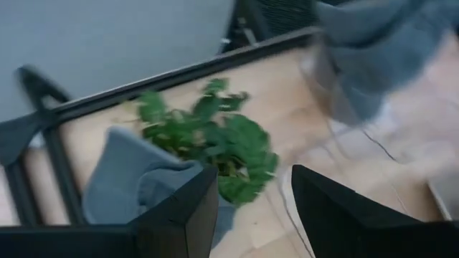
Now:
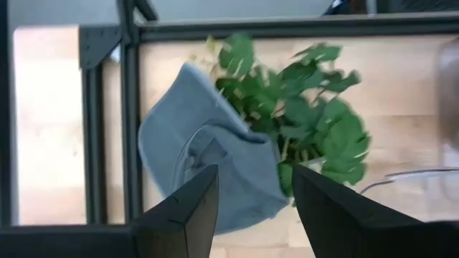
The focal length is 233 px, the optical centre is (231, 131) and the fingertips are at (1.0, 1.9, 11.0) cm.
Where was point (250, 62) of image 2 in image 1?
[164, 109]
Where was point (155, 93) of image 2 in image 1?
[89, 163]
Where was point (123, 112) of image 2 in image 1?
[61, 193]
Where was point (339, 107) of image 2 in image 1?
[240, 119]
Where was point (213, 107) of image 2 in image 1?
[147, 155]
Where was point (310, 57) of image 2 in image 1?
[208, 91]
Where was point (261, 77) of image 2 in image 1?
[176, 117]
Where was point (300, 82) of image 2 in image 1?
[207, 111]
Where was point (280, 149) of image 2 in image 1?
[212, 166]
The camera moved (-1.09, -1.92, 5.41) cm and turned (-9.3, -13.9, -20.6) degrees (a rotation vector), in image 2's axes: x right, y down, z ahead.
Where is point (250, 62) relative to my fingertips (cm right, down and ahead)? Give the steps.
Match in image 1: (164, 109)
Lens distortion: small, but the shift is too small to rely on once the turn is undone
Estimated depth ≈ 24.4 cm
Right of the camera = (x − centre x) × depth ÷ focal length = (250 − 231) × 24.4 ÷ 233 = 2.0 cm
Down from the camera = (y − centre y) × depth ÷ focal length = (62 − 131) × 24.4 ÷ 233 = -7.2 cm
Offset = (right, down, depth) − fingertips = (2.0, -7.2, 24.4) − (1.0, 1.9, 11.0) = (1.0, -9.1, 13.4) cm
Would closing now pinch that exact spot? no
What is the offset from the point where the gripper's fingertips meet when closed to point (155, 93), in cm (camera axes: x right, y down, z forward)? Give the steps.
Match in image 1: (89, 163)
Lens distortion: small
With the camera's turn undone = (89, 163) rotated by (9.3, 13.9, 20.6) degrees = (161, 87)
Parallax in x = 161 − 155 = 6 px, too small to triangulate
Estimated depth ≈ 33.2 cm
Right of the camera = (x − centre x) × depth ÷ focal length = (155 − 231) × 33.2 ÷ 233 = -10.8 cm
Down from the camera = (y − centre y) × depth ÷ focal length = (93 − 131) × 33.2 ÷ 233 = -5.4 cm
Offset = (right, down, depth) − fingertips = (-10.8, -5.4, 33.2) − (1.0, 1.9, 11.0) = (-11.8, -7.3, 22.2) cm
Would closing now pinch that exact spot? no
